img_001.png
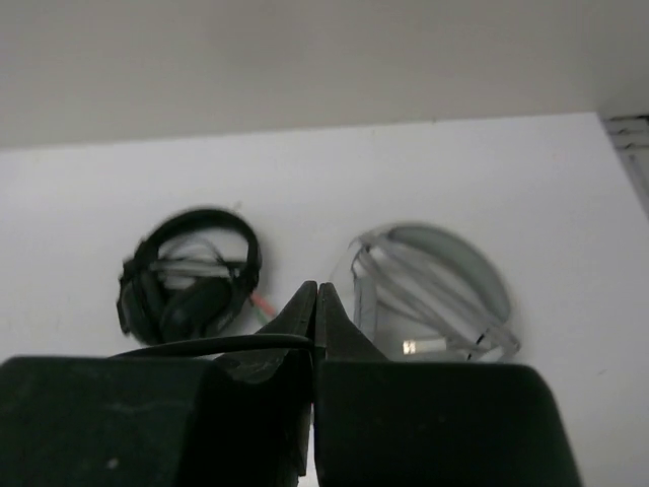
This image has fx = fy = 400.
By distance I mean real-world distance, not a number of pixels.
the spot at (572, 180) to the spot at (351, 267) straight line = 34.0 centimeters
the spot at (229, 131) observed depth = 63.2 centimeters
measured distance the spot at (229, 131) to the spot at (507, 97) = 42.1 centimeters
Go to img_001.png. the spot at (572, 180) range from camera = 52.2 centimeters
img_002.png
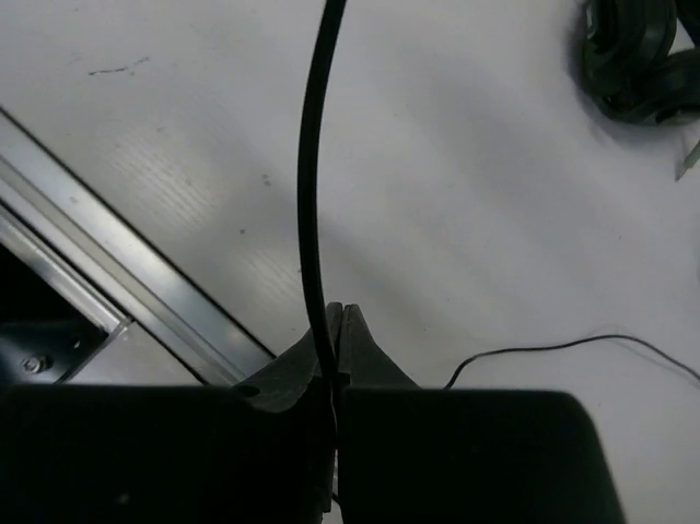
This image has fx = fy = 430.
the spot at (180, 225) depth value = 28.4 centimeters
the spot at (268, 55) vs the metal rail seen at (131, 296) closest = the metal rail seen at (131, 296)
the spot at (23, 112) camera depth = 27.1 centimeters
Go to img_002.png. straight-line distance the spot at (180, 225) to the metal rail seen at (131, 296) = 5.4 centimeters
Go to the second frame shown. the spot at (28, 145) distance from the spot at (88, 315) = 11.7 centimeters
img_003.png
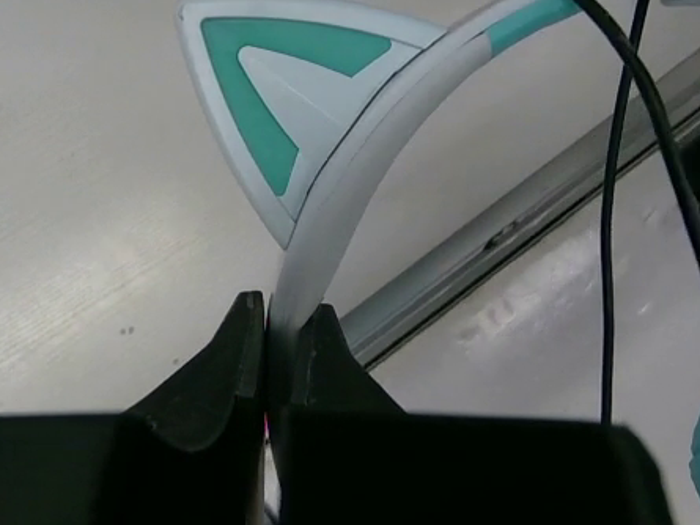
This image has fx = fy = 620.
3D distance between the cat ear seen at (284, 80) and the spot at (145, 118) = 34.2 centimeters
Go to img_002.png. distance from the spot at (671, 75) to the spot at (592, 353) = 22.6 centimeters
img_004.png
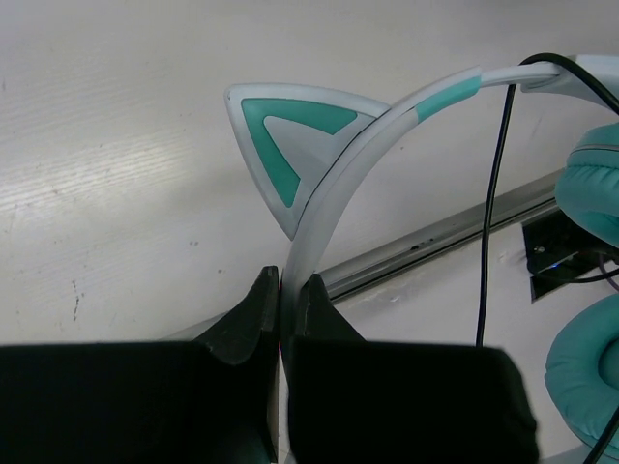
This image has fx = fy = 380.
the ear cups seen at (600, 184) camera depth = 13.7 centimeters
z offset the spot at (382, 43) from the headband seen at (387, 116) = 31.3 centimeters
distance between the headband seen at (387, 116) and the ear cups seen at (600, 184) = 8.5 centimeters
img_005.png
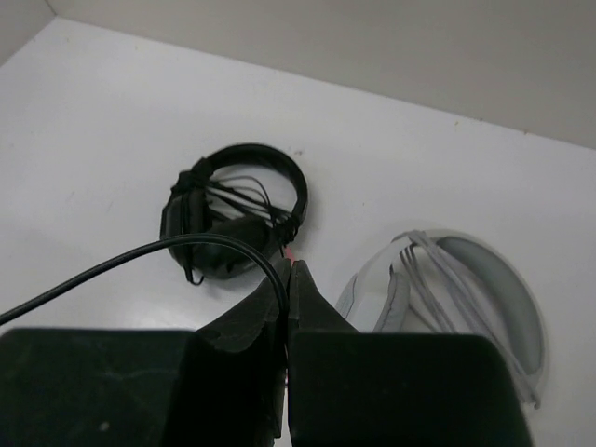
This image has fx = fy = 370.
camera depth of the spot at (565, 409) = 35.0 centimeters
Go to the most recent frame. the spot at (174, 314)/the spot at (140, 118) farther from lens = the spot at (140, 118)
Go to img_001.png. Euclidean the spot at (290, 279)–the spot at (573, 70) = 46.6 centimeters
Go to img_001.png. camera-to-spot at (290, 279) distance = 48.7 centimeters
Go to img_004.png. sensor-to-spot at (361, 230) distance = 45.5 centimeters
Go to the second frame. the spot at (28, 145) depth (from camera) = 27.0 centimeters
